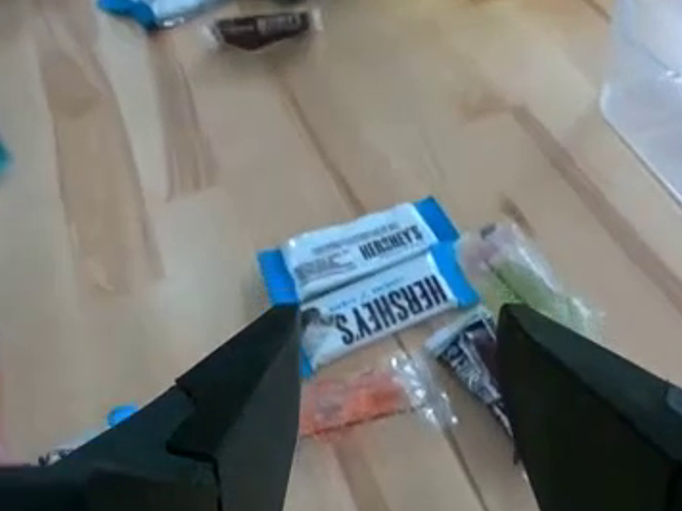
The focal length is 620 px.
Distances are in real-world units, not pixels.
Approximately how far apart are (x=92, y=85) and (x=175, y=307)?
18.3 centimetres

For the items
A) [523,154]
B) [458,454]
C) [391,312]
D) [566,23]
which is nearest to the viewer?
[458,454]

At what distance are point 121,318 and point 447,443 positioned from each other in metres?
0.159

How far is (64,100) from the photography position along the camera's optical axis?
1.278 ft

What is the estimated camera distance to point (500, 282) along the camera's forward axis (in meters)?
0.286

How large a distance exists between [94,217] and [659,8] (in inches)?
14.64

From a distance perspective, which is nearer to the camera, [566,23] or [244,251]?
[244,251]

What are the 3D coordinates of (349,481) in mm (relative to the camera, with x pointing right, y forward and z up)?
(4, 245, -88)

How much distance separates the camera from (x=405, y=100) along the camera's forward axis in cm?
36.4

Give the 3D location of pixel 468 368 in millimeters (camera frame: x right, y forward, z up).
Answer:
(53, 260, -47)

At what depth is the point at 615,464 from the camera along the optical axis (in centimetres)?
7.1

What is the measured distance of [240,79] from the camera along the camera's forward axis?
0.388 m

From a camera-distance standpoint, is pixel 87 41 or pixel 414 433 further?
pixel 87 41

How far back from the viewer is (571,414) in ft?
0.264

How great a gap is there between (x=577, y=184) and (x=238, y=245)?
176mm

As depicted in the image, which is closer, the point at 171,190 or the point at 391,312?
the point at 391,312

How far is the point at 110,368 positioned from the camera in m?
0.281

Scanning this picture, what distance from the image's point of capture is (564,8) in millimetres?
402

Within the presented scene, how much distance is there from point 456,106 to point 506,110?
0.028m

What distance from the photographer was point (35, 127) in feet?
1.239

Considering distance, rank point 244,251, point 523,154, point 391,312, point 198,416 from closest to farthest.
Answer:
point 198,416, point 391,312, point 244,251, point 523,154

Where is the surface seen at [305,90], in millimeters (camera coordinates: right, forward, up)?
(-21, 376, 100)

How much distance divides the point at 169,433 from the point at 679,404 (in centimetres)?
5.7
